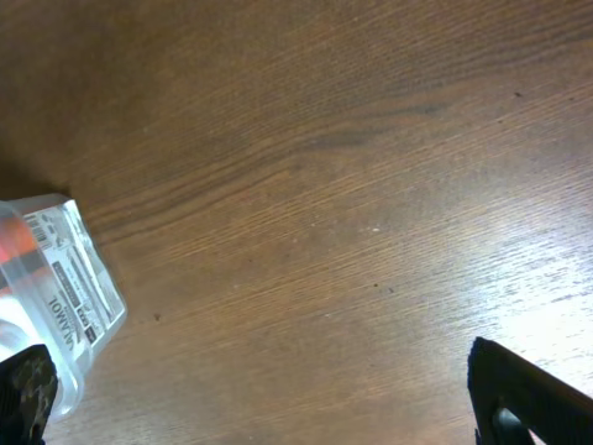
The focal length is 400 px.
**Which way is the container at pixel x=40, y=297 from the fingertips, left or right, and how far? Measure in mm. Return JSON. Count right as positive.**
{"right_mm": -115}

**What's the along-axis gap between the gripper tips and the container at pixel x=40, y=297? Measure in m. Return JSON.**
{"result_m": 0.111}

